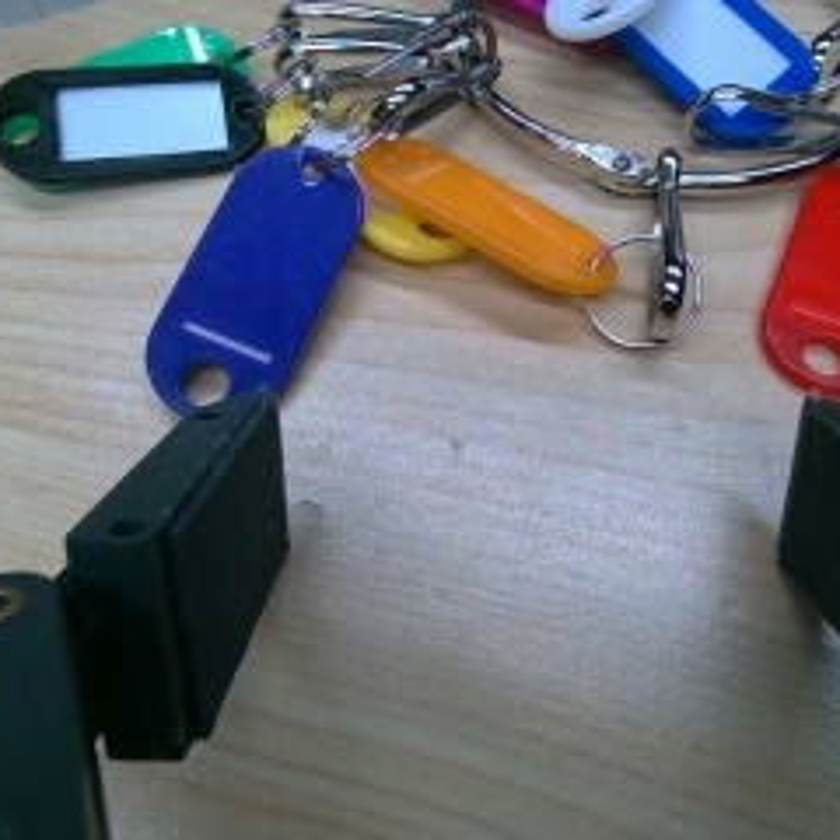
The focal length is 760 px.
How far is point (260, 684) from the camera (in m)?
0.097
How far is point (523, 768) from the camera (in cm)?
9.3
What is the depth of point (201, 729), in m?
0.068
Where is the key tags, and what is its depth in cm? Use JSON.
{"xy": [467, 173], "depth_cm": 12.4}
